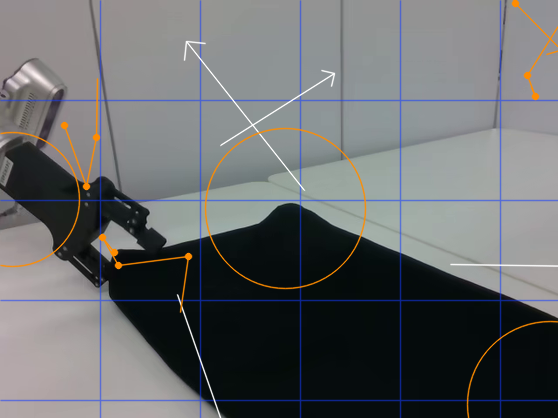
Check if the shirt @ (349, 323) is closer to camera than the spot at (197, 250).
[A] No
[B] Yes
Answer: [B]
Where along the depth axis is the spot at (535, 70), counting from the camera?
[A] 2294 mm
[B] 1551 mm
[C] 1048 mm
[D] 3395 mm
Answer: [C]
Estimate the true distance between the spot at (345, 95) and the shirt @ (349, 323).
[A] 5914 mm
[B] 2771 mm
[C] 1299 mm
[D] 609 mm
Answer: [D]
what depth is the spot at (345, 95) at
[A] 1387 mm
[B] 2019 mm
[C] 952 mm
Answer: [C]
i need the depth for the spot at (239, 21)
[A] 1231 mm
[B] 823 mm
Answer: [B]
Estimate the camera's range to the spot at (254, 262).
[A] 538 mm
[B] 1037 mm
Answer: [A]
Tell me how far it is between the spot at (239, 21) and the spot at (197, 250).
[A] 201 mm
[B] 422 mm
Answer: [B]
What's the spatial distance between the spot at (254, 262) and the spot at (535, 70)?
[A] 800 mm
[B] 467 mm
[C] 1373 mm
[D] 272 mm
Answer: [A]
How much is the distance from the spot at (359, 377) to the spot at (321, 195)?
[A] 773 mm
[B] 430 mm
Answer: [B]
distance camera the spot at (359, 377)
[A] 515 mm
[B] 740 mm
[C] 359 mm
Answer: [C]
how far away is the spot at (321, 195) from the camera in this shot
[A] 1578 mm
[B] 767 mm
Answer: [B]
